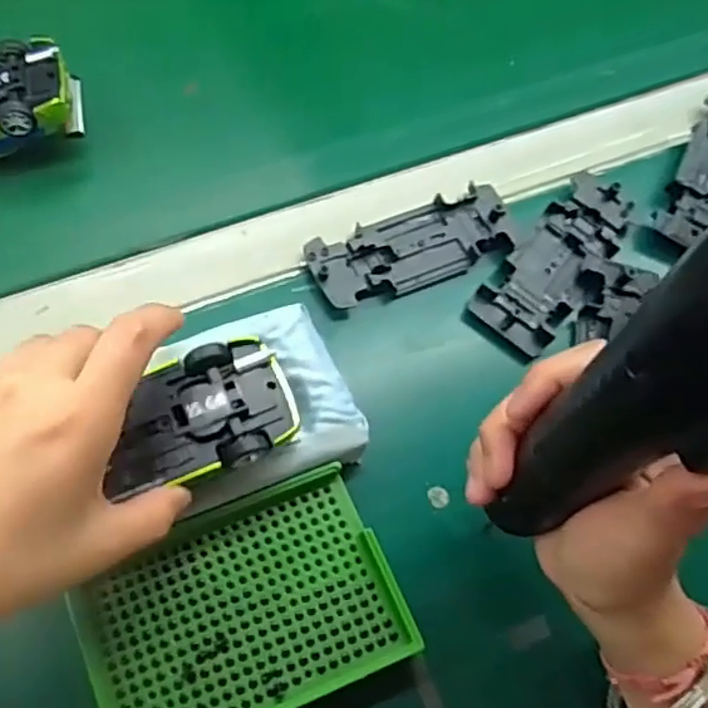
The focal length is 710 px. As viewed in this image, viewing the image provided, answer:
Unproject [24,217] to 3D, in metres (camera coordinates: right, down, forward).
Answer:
(-0.196, -0.081, 0.402)

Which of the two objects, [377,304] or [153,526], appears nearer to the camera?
[153,526]

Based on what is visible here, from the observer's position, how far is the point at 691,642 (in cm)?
29.0

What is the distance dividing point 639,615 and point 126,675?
206mm

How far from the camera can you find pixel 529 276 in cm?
42.4

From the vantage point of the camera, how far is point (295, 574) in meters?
0.324

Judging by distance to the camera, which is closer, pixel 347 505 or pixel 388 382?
pixel 347 505

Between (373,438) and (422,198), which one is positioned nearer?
(373,438)

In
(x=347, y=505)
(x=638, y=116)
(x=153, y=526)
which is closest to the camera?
(x=153, y=526)

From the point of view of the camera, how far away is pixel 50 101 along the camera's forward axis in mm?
368

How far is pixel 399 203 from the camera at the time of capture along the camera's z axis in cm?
42.8

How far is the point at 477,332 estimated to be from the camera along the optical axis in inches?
16.00

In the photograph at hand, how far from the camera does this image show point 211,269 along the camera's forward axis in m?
0.387

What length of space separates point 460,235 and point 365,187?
0.202 feet

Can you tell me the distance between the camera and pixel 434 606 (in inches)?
13.54

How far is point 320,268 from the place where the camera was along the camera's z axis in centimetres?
39.4

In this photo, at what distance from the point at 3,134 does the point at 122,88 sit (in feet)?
0.305

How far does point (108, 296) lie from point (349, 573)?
0.189 meters

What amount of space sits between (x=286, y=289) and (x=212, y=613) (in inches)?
7.07

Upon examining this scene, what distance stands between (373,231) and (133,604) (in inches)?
9.49

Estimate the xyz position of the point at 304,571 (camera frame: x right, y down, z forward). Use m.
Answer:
(-0.024, 0.101, 0.325)

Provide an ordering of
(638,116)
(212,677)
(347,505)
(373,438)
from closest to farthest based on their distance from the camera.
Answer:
(212,677), (347,505), (373,438), (638,116)

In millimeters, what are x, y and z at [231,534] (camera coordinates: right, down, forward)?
(-58, 85, 325)
